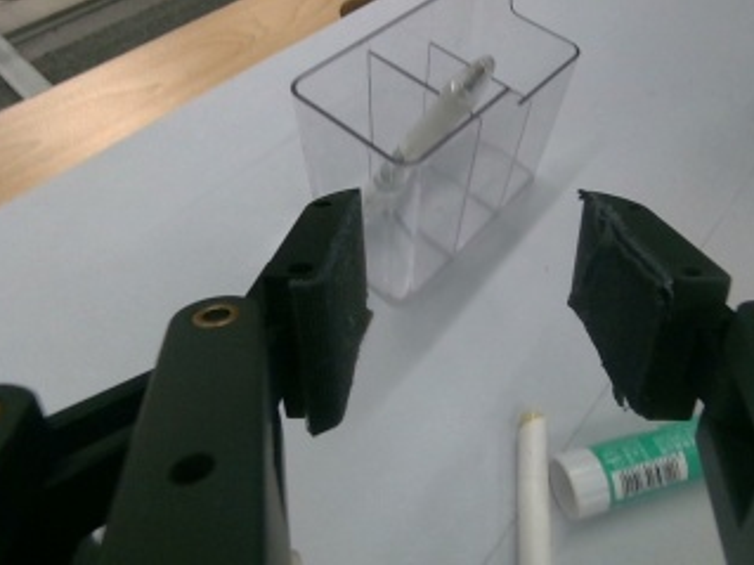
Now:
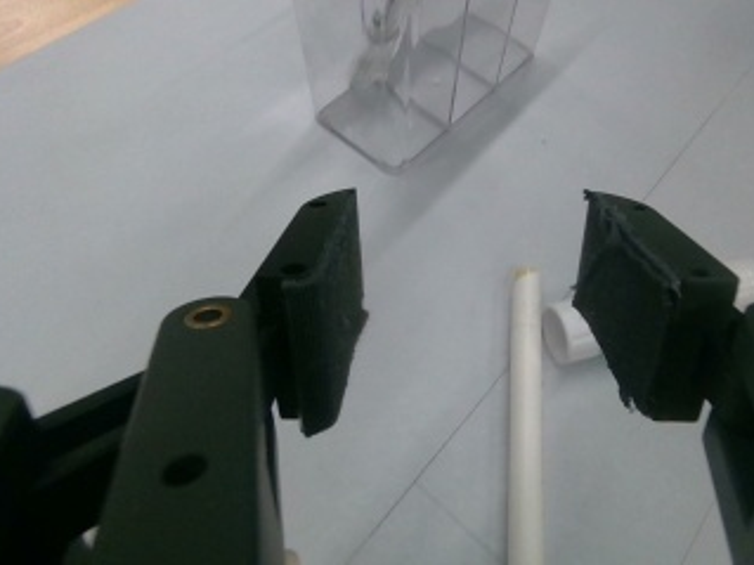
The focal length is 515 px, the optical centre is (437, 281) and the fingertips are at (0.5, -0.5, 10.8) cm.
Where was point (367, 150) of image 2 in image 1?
[373, 282]
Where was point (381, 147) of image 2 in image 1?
[387, 278]
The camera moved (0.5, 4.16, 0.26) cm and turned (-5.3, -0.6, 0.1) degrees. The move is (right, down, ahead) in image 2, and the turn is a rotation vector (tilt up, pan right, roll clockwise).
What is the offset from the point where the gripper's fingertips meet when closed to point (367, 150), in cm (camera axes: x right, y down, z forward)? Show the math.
Same point in image 1: (373, 282)
Lens distortion: small
Without the rotation = (373, 282) rotated by (5.3, 0.6, -0.1) degrees = (378, 234)
Parallax in y = 234 − 150 = 84 px
Pixels from centre = 234 − 281 = -47 px
Depth = (focal length × move down − pixels from centre × move ahead) / parallax = (515 × 4.16 − (-47) × 0.26) / 84 = (2142.4 − (-12.22)) / 84 = 2154.62 / 84 = 25.7 cm
Right of the camera = (x − centre x) × depth / focal length = (367 − 437) × 25.7 / 515 = -3.5 cm
Down from the camera = (y − centre y) × depth / focal length = (150 − 281) × 25.7 / 515 = -6.5 cm
Offset = (right, down, depth) − fingertips = (-3.5, -6.5, 25.7) − (0.5, -0.5, 10.8) = (-4.0, -6.0, 14.9) cm
Between the fingers? no
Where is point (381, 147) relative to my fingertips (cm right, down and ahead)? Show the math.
Same point in image 1: (387, 278)
Lens distortion: small
Without the rotation = (387, 278) rotated by (5.3, 0.6, -0.1) degrees = (392, 230)
Parallax in y = 230 − 147 = 83 px
Pixels from centre = 230 − 281 = -51 px
Depth = (focal length × move down − pixels from centre × move ahead) / parallax = (515 × 4.16 − (-51) × 0.26) / 83 = (2142.4 − (-13.26)) / 83 = 2155.66 / 83 = 26.0 cm
Right of the camera = (x − centre x) × depth / focal length = (381 − 437) × 26.0 / 515 = -2.8 cm
Down from the camera = (y − centre y) × depth / focal length = (147 − 281) × 26.0 / 515 = -6.8 cm
Offset = (right, down, depth) − fingertips = (-2.8, -6.8, 26.0) − (0.5, -0.5, 10.8) = (-3.3, -6.3, 15.2) cm
Between the fingers? no
